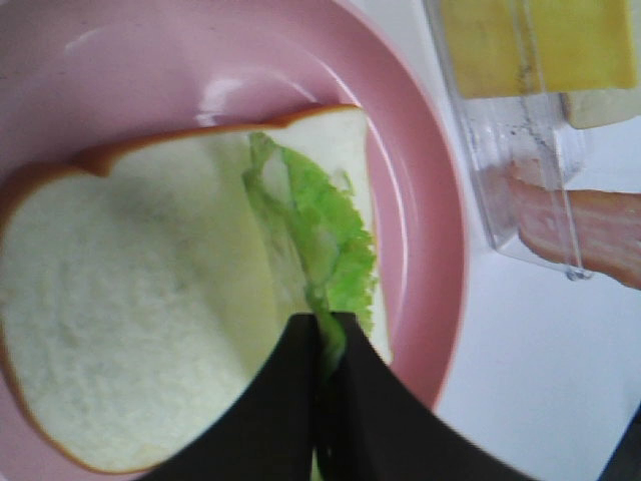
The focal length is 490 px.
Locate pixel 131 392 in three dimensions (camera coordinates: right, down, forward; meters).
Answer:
(-0.054, 0.050, 0.144)

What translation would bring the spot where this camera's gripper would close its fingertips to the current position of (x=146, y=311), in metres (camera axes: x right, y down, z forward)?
(-0.049, -0.005, 0.022)

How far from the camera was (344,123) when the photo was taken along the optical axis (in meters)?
0.18

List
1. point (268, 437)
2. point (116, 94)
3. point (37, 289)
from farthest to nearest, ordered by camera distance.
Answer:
point (116, 94), point (37, 289), point (268, 437)

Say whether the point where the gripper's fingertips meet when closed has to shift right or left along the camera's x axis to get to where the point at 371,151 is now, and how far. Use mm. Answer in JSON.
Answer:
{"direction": "right", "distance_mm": 22}

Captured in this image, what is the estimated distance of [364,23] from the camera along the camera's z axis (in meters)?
0.17

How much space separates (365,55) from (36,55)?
106 mm

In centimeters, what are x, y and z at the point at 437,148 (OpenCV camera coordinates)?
(4.9, -2.9, 20.4)

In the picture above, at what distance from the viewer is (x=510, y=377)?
31.6 centimetres

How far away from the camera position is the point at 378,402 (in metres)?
0.08

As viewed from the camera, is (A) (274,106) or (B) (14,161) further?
(A) (274,106)

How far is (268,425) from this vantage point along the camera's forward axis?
0.238 feet

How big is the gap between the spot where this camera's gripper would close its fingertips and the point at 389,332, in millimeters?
99

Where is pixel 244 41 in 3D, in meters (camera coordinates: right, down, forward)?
(-0.025, -0.061, 0.171)

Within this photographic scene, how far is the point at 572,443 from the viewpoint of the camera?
37.5 cm

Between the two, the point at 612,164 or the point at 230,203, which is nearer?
the point at 230,203

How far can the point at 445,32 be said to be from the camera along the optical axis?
0.793 feet

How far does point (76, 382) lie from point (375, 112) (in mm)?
139

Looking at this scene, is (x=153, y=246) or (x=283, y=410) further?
(x=153, y=246)

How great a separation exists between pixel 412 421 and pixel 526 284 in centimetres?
27.4

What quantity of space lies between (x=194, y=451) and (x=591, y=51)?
7.89 inches

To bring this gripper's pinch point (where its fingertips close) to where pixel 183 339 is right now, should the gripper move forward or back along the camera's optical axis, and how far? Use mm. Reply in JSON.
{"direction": "forward", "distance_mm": 29}

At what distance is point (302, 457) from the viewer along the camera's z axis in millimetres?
64

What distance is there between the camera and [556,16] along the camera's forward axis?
19.7 cm

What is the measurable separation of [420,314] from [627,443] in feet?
1.13

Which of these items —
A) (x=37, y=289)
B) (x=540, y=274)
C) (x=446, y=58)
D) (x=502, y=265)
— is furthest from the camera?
(x=540, y=274)
